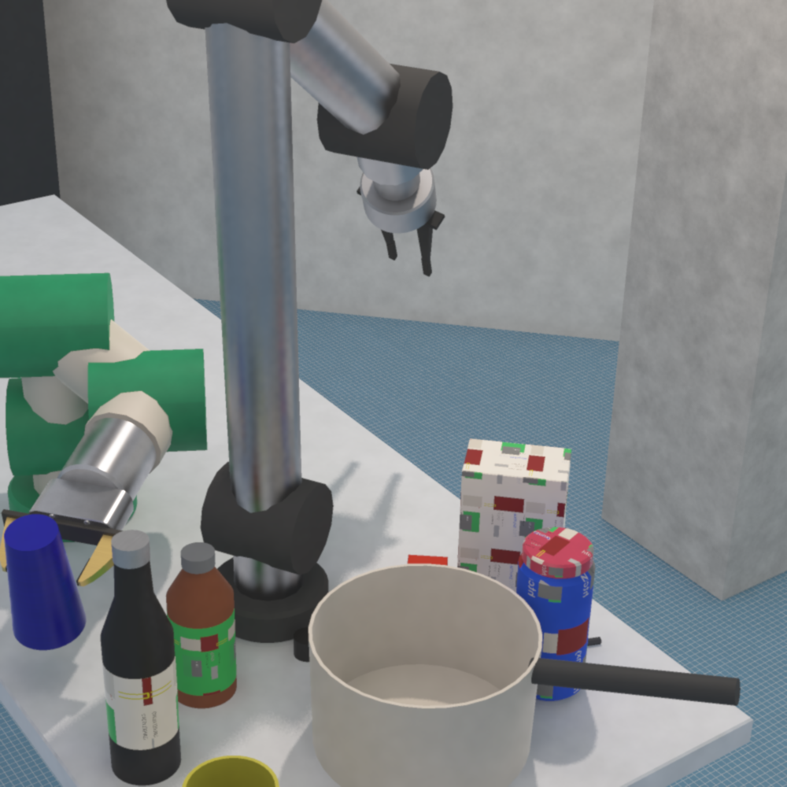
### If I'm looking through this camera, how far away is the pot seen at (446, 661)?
1.47 m

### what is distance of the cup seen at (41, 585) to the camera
1.34 m

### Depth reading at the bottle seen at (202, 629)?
1.37 m

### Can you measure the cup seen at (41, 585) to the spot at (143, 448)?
0.19 m

